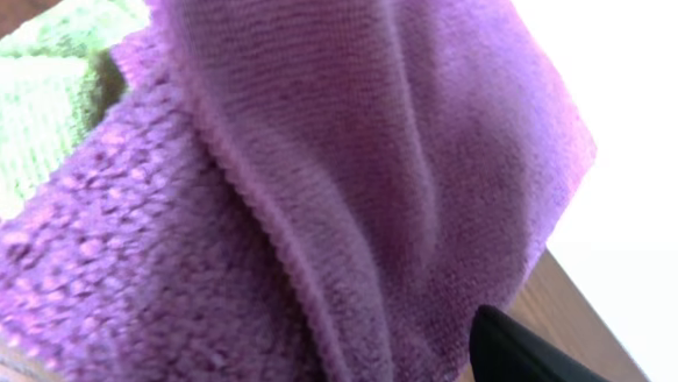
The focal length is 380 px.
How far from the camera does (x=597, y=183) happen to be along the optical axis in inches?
12.06

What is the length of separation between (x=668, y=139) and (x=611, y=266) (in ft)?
0.482

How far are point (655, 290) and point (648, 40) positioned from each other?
24.8cm

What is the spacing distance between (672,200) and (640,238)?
48 millimetres

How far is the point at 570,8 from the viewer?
23.0 centimetres

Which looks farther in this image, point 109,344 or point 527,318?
point 527,318

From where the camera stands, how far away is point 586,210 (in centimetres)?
32.7

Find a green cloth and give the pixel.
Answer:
[38, 86]

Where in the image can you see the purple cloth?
[342,156]

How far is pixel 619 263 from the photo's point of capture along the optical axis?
0.347 m

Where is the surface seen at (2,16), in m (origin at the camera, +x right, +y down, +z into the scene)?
(-0.144, -0.074, 0.158)

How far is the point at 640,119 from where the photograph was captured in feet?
0.838

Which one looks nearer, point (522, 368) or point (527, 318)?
point (522, 368)

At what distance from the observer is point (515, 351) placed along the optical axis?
0.075 metres

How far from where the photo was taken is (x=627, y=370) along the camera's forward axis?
40.5 centimetres

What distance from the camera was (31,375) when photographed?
0.499 ft

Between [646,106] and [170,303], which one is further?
[646,106]

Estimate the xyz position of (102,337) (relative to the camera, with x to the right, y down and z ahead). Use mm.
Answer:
(-38, 24, 60)

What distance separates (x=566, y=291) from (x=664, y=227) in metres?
0.099
